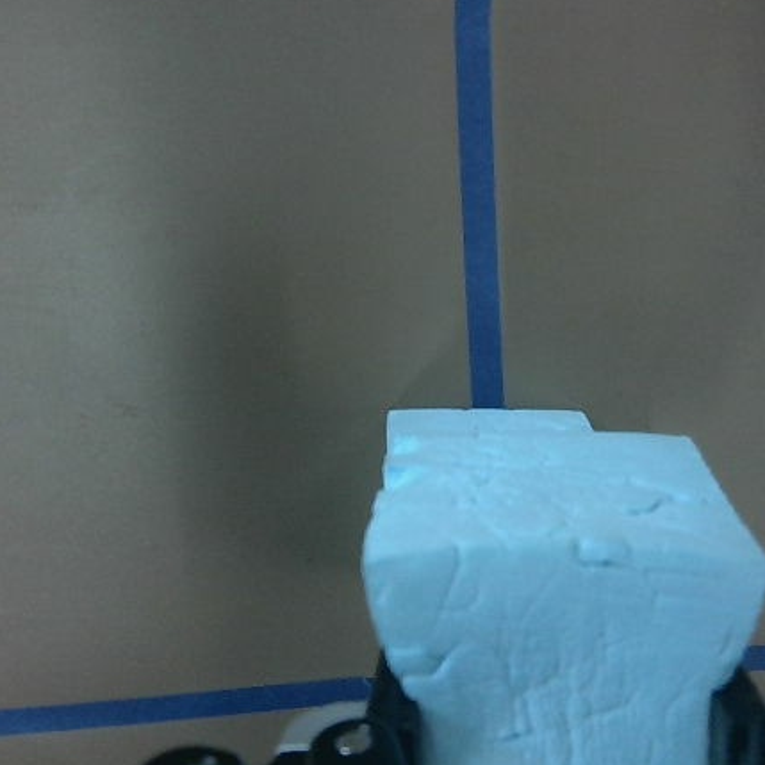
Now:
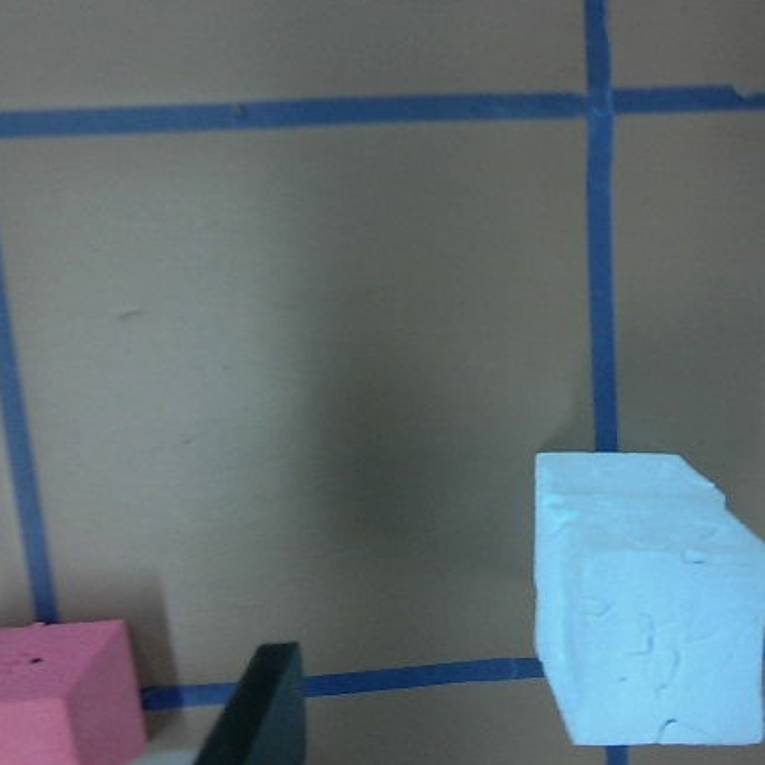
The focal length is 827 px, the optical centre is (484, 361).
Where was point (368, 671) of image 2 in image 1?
[175, 695]
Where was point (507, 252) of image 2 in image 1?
[339, 125]
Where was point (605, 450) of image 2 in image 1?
[483, 402]
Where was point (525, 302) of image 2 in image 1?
[367, 198]
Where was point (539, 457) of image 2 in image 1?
[392, 416]
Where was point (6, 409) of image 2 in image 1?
out of view
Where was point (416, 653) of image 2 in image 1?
[239, 672]
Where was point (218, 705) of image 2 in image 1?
out of view
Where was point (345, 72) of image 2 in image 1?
out of view
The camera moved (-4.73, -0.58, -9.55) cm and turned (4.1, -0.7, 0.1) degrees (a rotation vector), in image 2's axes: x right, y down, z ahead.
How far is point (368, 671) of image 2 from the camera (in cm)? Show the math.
In image 1: (175, 695)
Lens distortion: small
With the camera's turn undone = (175, 695) rotated by (-4.1, 0.7, -0.1) degrees = (177, 765)
Shift in x = 177 - 368 = -191 px
Pixels from centre = 177 - 484 = -307 px
Depth = (focal length * move right - pixels from centre * move ahead) / shift = (827 * (-4.73) - (-307) * (-9.55)) / (-191) = (-3911.71 - 2931.85) / (-191) = -6843.56 / (-191) = 35.8 cm
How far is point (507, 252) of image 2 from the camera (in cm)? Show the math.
In image 1: (339, 125)
Lens distortion: small
With the camera's turn undone = (339, 125) rotated by (-4.1, 0.7, -0.1) degrees = (351, 188)
Shift in x = 351 - 507 = -156 px
Pixels from centre = 351 - 484 = -133 px
Depth = (focal length * move right - pixels from centre * move ahead) / shift = (827 * (-4.73) - (-133) * (-9.55)) / (-156) = (-3911.71 - 1270.15) / (-156) = -5181.86 / (-156) = 33.2 cm
